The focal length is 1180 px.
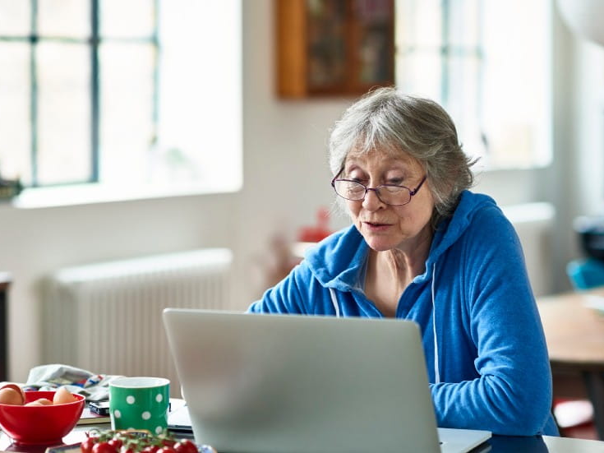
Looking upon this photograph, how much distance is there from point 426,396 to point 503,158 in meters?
5.69

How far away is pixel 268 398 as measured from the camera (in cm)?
162

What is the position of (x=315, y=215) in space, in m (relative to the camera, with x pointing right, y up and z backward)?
(0.06, 0.05, -5.51)

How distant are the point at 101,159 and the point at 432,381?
9.34 feet

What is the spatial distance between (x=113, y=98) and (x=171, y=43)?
40 centimetres

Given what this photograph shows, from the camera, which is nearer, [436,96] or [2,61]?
[2,61]

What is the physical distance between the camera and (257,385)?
162 cm

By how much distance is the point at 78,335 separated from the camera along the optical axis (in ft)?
13.7

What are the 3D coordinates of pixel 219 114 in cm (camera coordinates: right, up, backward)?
(-35, 48, -504)

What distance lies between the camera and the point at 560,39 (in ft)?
23.6

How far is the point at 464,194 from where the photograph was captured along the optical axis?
7.10 feet

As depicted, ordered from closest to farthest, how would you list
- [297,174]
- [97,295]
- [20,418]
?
[20,418] < [97,295] < [297,174]

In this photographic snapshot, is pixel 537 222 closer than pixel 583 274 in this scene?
No

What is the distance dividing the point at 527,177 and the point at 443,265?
504cm

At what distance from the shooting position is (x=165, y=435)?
5.11 feet

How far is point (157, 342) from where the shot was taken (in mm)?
4568

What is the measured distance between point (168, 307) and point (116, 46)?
108cm

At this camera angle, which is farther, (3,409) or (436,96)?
(436,96)

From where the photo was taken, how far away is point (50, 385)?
199cm

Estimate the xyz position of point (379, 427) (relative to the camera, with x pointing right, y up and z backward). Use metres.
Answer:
(0.10, -0.27, -1.57)

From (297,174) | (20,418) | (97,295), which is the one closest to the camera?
(20,418)

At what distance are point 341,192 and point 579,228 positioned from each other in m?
4.66

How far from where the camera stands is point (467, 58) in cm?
689
